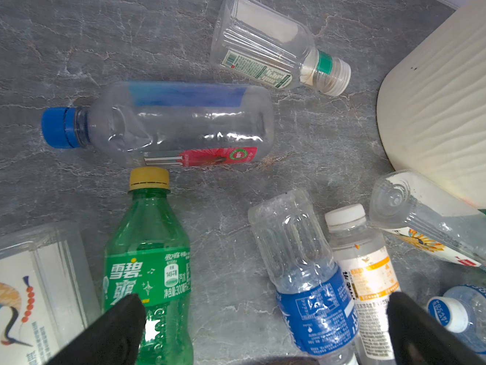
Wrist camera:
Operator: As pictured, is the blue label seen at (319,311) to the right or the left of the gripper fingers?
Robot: right
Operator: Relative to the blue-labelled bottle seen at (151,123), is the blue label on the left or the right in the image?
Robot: right
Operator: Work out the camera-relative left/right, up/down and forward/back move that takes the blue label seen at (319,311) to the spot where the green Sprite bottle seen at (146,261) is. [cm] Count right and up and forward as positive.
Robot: [-12.6, 4.8, -3.0]
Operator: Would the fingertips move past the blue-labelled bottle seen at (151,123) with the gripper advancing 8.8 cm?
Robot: no
